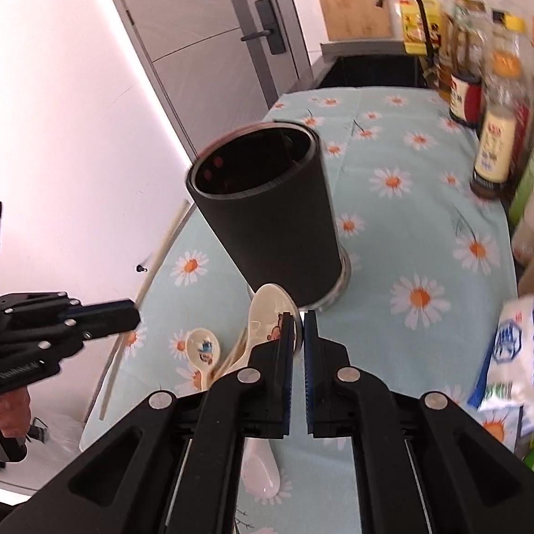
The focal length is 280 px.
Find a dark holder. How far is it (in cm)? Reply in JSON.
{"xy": [269, 214], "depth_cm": 18.6}
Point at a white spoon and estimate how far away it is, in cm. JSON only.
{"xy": [203, 347], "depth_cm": 28.8}
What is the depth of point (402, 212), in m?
0.34
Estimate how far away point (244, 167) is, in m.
0.25
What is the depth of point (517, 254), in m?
0.25
